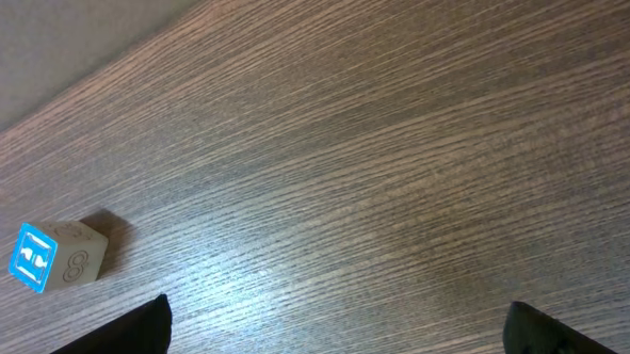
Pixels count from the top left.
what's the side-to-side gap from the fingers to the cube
Left by 146 mm.
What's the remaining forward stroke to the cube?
72 mm.
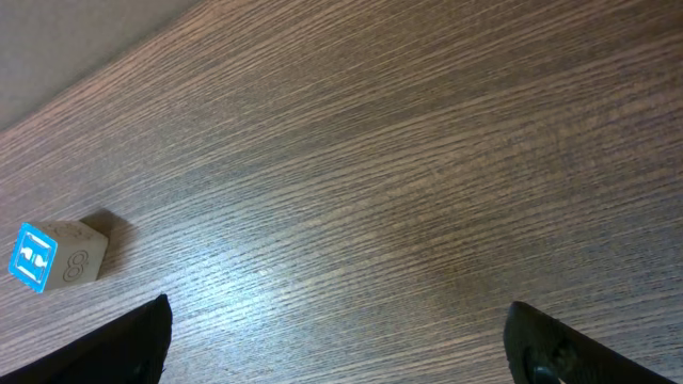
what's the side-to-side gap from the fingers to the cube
Left by 148 mm.
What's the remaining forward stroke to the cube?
77 mm.
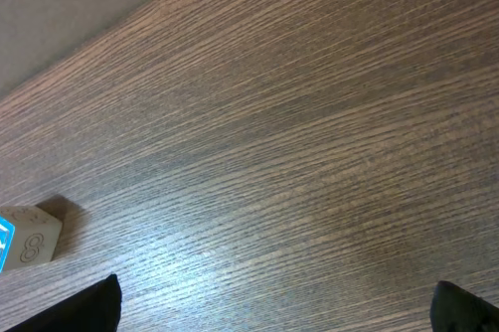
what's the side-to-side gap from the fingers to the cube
Left by 144 mm.
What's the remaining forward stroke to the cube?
76 mm.
